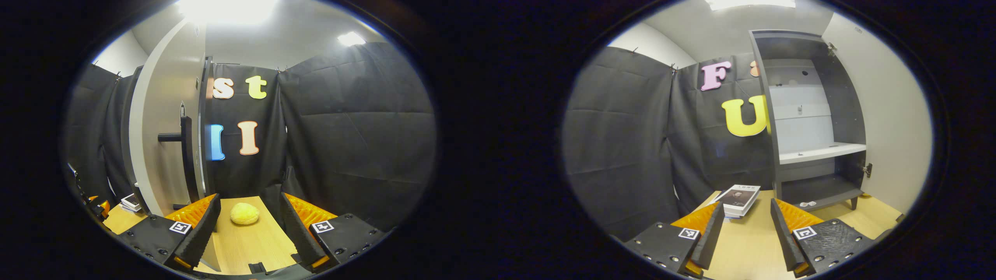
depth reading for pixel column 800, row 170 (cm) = 59.9
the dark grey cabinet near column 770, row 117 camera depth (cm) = 34.8
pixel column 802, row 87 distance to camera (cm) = 60.1
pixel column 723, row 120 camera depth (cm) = 90.7
